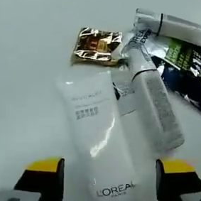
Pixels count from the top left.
- How far is the slim white pump bottle at (153,97) from me, looking through this camera in centimetres? A rough figure will do.
- Roughly 14cm from the viewpoint.
- Estimate the camera's range to the crinkled gold foil sachet at (97,45). Use centimetres. A rough figure will do.
- 20cm or so.
- How far from the camera would you say the round white counter at (1,65) is in centimetres? A rough figure will do.
- Looks like 19cm.
- Point (27,190) or point (74,65), farther from camera?
- Point (74,65) is the more distant one.
- Estimate depth: point (59,46). Use centimetres. A rough figure will do.
- Depth: 20cm.
- Please determine how far apart the crinkled gold foil sachet at (97,45) and the round white counter at (1,65) are. Use centimetres. A rough figure will do.
- Close to 15cm.
- Could you check which is nearer to the camera, point (161,179) or point (55,62)?
- Point (161,179) is closest.
